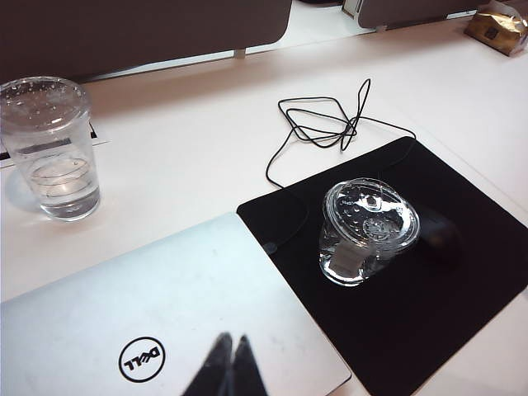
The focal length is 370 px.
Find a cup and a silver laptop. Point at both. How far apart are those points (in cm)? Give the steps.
Cup: pixel (44, 110), depth ≈ 35.9 cm
Silver laptop: pixel (130, 325), depth ≈ 36.2 cm
Gap in the image plane ≈ 22.1 cm
Depth gap = 36.2 - 35.9 = 0.3 cm
Total distance = √(gap in the image plane² + depth gap²) = √(22.1² + 0.3²) = 22.1 cm
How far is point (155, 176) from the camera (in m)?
0.517
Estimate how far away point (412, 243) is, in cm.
36.6
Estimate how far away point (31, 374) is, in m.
0.321
